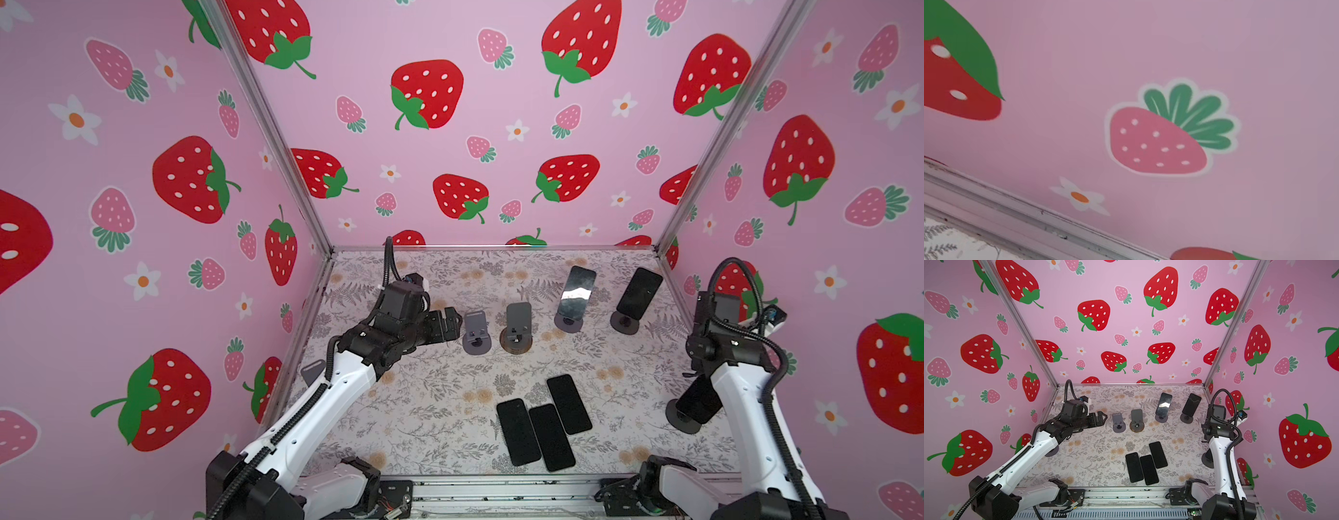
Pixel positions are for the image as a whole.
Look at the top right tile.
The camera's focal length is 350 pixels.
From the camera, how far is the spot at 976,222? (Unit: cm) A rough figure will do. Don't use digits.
Thirty-three centimetres
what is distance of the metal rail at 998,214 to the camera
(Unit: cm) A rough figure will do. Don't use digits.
Thirty-five centimetres
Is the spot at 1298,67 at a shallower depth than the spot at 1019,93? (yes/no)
Yes
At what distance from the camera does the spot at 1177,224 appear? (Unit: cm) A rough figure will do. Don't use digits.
Twenty-nine centimetres
